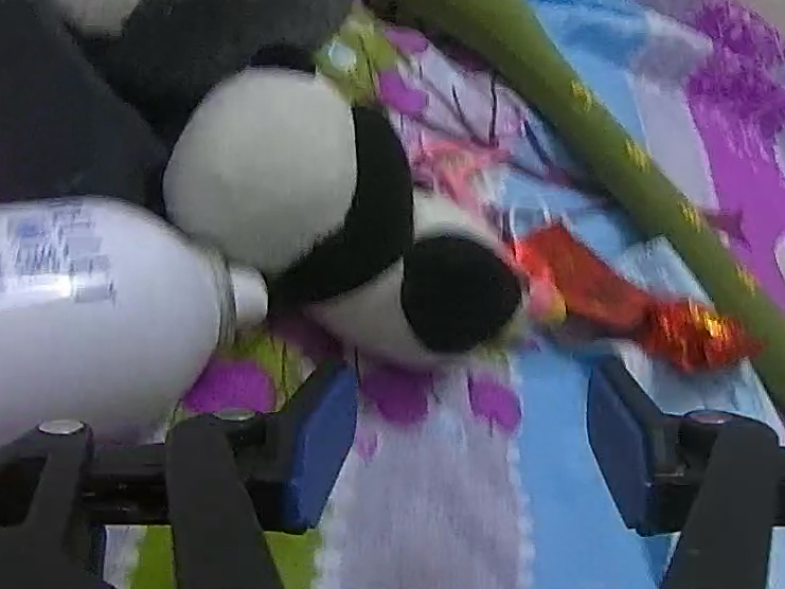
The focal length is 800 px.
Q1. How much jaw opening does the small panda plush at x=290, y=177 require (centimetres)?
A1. Approximately 5.8 centimetres

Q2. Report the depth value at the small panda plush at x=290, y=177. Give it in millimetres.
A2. Approximately 209 millimetres

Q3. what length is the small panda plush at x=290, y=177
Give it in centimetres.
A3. Approximately 10.2 centimetres

